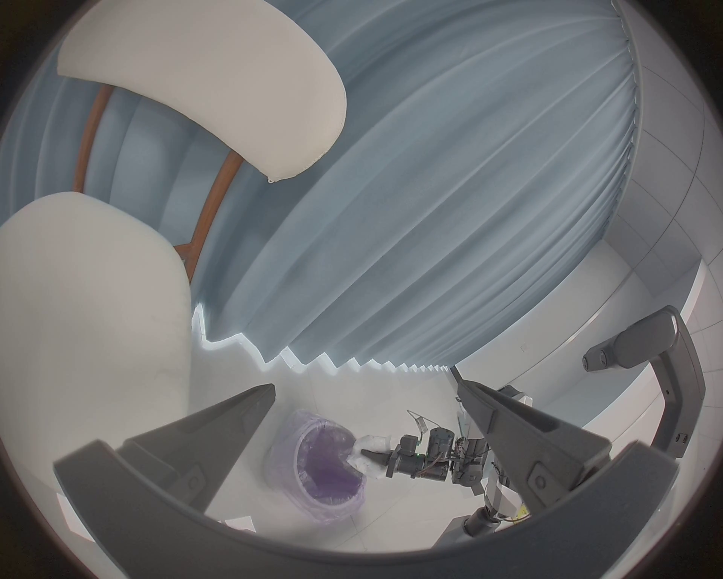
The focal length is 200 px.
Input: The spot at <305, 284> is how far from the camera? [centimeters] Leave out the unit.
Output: 54.1
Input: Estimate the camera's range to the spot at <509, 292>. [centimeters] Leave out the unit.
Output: 113.0
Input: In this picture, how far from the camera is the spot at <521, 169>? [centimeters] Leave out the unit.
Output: 41.8
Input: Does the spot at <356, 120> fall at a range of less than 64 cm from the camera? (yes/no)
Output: yes
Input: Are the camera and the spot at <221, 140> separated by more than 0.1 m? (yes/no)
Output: yes
